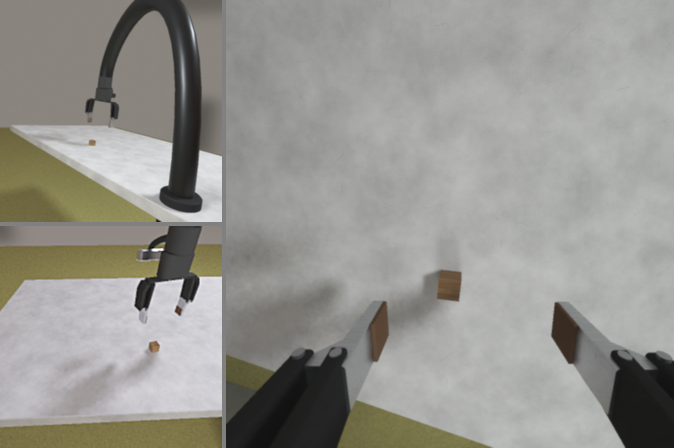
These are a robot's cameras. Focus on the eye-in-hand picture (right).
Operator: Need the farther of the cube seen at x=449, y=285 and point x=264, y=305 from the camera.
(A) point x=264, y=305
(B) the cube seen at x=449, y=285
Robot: A
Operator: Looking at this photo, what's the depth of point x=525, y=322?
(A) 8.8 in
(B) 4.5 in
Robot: A
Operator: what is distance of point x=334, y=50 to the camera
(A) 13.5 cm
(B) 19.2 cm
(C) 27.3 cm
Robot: B
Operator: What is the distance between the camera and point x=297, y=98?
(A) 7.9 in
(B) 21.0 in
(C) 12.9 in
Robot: A
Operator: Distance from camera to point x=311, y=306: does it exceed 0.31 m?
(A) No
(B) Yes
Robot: A
